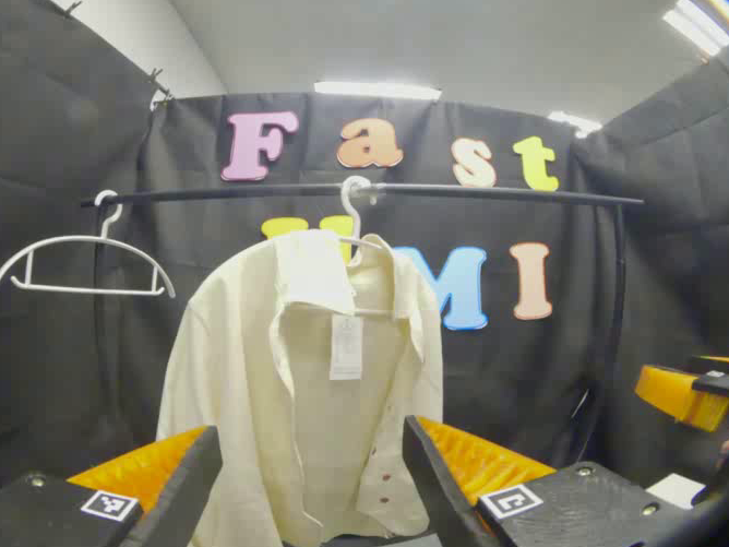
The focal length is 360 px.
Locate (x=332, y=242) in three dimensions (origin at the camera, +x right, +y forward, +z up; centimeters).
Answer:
(-3.6, 39.5, 4.0)

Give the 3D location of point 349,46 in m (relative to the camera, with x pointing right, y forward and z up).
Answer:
(-0.032, 2.042, 1.870)

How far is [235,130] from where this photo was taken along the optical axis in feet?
3.825

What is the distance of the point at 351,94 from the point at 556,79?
1982 mm

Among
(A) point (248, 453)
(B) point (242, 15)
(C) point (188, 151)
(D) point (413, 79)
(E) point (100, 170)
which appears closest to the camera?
(A) point (248, 453)

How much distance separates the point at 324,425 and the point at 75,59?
1365 millimetres

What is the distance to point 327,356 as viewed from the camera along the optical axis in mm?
437

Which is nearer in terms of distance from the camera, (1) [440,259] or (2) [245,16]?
(1) [440,259]

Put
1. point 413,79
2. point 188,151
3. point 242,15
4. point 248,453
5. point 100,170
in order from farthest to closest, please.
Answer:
1. point 413,79
2. point 242,15
3. point 188,151
4. point 100,170
5. point 248,453

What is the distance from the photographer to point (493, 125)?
1.267m

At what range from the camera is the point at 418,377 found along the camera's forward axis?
46.7 cm

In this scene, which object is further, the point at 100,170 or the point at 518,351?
the point at 518,351

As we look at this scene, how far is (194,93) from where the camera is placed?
5.890ft

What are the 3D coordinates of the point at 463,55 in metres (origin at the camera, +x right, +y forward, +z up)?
(0.812, 2.021, 1.778)

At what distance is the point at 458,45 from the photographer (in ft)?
6.291

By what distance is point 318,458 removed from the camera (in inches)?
17.13

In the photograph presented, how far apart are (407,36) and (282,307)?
2.500m

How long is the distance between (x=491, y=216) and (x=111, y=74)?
1.573 m

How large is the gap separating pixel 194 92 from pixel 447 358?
2268mm

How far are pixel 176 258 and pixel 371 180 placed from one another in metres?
0.744

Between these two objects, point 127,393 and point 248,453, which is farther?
point 127,393

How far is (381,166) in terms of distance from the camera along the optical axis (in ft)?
3.950

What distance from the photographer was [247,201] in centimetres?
110.4
